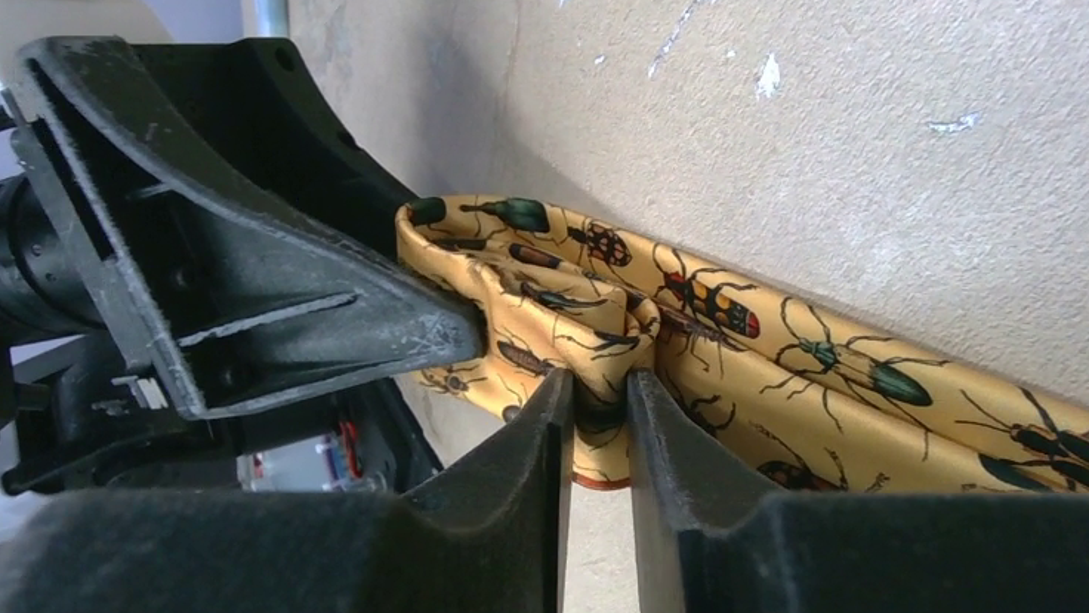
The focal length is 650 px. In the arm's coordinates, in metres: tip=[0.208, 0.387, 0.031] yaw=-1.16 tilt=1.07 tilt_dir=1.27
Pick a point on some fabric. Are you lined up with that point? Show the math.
Fabric: pixel (850, 413)
Spot straight below the gripper: (599, 379)
Gap right in the picture ≈ 0.055 m
Gap up in the picture ≈ 0.009 m (measured parallel to the ground, though from here the point appears below the landing spot)
Picture right, in the arm's axes = (cos(yaw), sin(yaw)) = (cos(-1.16), sin(-1.16)) = (0.399, -0.917)
Picture up, in the arm's axes = (-sin(yaw), cos(yaw)) = (0.917, 0.399)
Move = gap right × picture right + gap up × picture up = 0.055 × (0.399, -0.917) + 0.009 × (0.917, 0.399) = (0.030, -0.047) m
New position = tip + move = (0.208, 0.387) + (0.030, -0.047) = (0.238, 0.340) m
Distance to move = √(0.030² + (-0.047)²) = 0.056 m
Lined up (within 0.02 m)? 0.056 ≥ 0.02, so no
